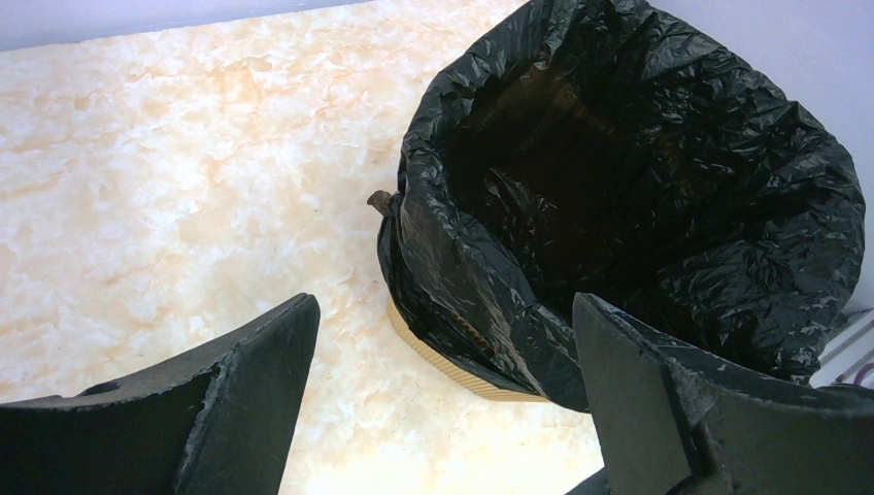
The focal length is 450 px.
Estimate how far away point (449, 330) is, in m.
0.29
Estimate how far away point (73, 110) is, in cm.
49.4
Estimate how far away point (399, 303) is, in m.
0.29
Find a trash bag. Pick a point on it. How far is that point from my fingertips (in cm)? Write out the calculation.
Where the fingertips would meet: pixel (444, 305), depth ≈ 14.9 cm
Trash bag: pixel (620, 174), depth ≈ 41.0 cm
Forward = object depth − fingertip depth = 41.0 − 14.9 = 26.1 cm
Right of the fingertips ≈ 16.3 cm
Down from the fingertips ≈ -8.7 cm
Straight-line distance = √(forward² + right² + down²) = √(26.1² + 16.3² + (-8.7)²) = 32.0 cm
